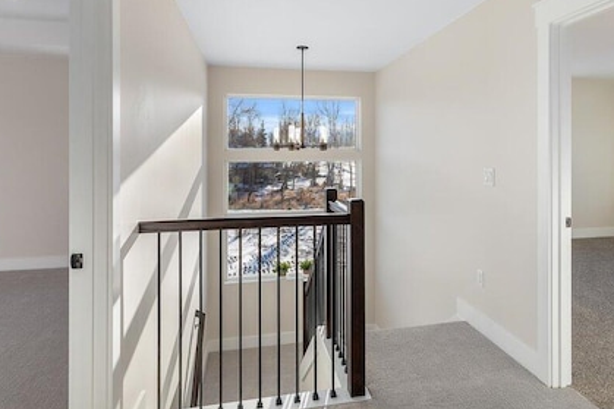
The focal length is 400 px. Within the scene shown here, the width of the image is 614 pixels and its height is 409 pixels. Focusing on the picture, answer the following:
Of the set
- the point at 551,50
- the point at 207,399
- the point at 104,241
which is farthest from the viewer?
the point at 207,399

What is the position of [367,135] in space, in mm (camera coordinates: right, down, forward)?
(840, -960, 5406)

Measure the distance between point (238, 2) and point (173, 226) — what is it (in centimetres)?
178

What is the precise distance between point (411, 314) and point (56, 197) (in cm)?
408

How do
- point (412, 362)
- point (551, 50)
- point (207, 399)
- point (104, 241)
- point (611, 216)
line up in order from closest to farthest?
point (104, 241), point (551, 50), point (412, 362), point (207, 399), point (611, 216)

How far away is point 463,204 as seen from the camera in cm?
310

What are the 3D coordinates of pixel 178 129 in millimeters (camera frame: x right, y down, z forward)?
(-969, -585, 3126)

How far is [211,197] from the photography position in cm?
528

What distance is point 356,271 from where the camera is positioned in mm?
2134

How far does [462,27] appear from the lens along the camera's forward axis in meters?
2.96

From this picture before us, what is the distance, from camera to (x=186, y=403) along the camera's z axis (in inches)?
151

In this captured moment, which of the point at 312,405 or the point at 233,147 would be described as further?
the point at 233,147

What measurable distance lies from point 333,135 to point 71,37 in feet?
13.4

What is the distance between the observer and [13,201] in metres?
4.74

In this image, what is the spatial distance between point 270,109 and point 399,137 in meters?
1.83

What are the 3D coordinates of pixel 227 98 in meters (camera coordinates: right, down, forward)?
(-1.00, -1.38, 5.17)

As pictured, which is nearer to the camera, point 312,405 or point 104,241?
point 104,241

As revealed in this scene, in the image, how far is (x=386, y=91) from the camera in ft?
16.0

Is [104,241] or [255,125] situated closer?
[104,241]

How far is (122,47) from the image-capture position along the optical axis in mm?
1735

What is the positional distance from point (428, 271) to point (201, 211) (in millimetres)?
2496

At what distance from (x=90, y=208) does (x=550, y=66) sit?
235 cm

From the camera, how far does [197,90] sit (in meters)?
4.10
